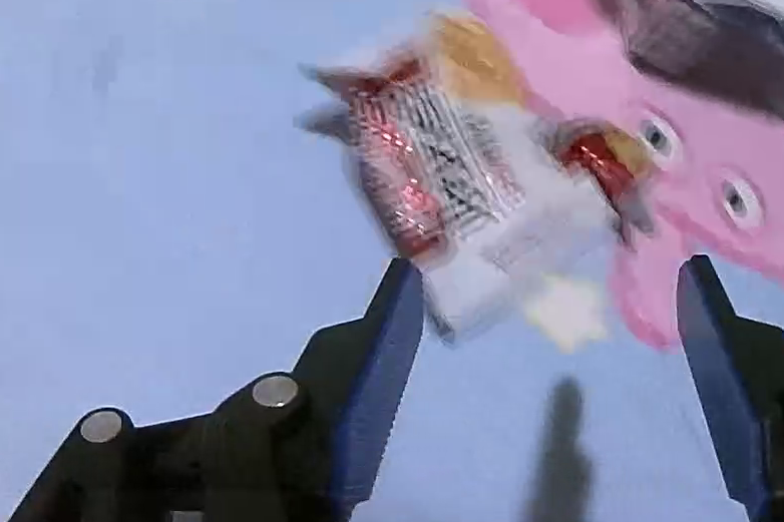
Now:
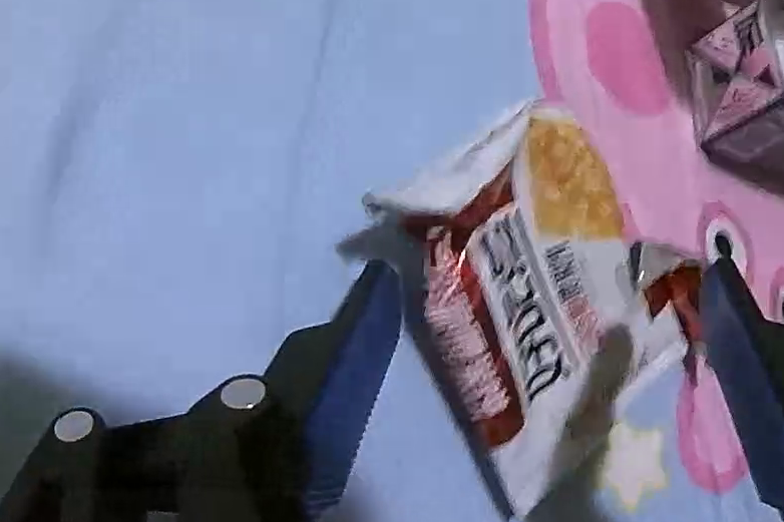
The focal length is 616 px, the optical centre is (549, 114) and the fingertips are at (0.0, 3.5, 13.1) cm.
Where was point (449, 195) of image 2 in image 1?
[368, 62]
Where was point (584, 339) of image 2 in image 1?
[506, 191]
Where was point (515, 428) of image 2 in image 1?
[446, 258]
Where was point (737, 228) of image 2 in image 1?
[671, 127]
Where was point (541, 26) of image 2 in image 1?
out of view
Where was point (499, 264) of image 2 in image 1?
[419, 122]
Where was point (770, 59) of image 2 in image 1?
out of view
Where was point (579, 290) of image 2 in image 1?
[499, 151]
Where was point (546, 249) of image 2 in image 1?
[464, 117]
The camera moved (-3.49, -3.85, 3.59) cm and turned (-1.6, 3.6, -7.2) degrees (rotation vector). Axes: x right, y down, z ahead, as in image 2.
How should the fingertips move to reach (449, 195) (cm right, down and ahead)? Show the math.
Same point in image 1: (368, 62)
Lens distortion: small
With the camera's turn undone = (368, 62) rotated by (1.6, -3.6, 7.2) degrees = (334, 18)
Disparity in y = 18 - 195 = -177 px
Pixels from centre = 18 - 114 = -96 px
Depth = (focal length * move down - pixels from centre * move ahead) / disparity = (616 * (-3.85) - (-96) * 3.59) / (-177) = (-2371.6 - (-344.64)) / (-177) = -2026.96 / (-177) = 11.5 cm
Right of the camera = (x - centre x) * depth / focal length = (449 - 549) * 11.5 / 616 = -1.9 cm
Down from the camera = (y - centre y) * depth / focal length = (195 - 114) * 11.5 / 616 = 1.5 cm
From the fingertips = (right, down, depth) - fingertips = (-1.9, 1.5, 11.5) - (0.0, 3.5, 13.1) = (-1.9, -2.0, -1.6) cm
Would closing now pinch that exact spot? no
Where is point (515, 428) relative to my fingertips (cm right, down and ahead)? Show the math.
Same point in image 1: (446, 258)
Lens distortion: too large to triangulate
Depth ≈ 11.7 cm
Right of the camera ≈ -0.7 cm
Down from the camera ≈ 6.6 cm
From the fingertips = (right, down, depth) - fingertips = (-0.7, 6.6, 11.7) - (0.0, 3.5, 13.1) = (-0.7, 3.1, -1.4) cm
Would closing now pinch that exact spot? no
